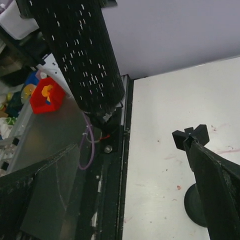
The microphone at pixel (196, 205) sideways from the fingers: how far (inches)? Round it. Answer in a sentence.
With respect to the gripper tips, the lateral displacement of the microphone at pixel (196, 205) is 6 inches right.

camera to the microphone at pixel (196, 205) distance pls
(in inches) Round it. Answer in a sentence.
The microphone at pixel (196, 205) appears at a camera distance of 19 inches.

